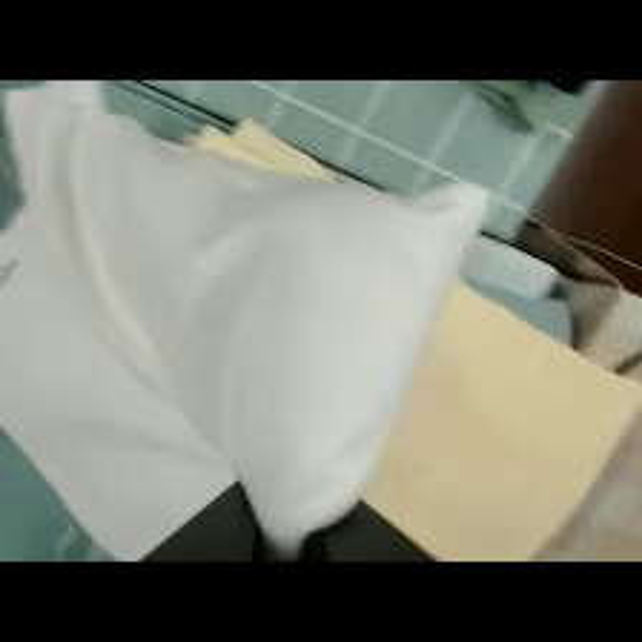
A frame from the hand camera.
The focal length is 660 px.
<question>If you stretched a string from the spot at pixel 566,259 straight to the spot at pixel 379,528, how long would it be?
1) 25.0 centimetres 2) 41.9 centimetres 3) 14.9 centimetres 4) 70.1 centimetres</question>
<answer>2</answer>
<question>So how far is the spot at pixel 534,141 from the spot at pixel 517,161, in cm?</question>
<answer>1.8 centimetres</answer>
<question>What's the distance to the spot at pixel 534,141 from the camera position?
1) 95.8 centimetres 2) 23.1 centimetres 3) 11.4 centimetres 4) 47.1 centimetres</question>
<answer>4</answer>
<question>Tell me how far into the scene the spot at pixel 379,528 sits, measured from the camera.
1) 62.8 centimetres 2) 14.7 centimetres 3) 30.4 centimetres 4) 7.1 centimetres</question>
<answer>2</answer>
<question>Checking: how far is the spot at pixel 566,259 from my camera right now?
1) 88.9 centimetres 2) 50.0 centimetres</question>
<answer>2</answer>
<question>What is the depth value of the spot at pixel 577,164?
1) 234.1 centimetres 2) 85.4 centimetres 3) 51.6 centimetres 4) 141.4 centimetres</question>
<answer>3</answer>
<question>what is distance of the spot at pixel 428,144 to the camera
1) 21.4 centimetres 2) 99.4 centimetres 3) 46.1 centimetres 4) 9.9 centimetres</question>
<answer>3</answer>
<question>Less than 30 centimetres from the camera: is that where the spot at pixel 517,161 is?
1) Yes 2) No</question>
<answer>2</answer>
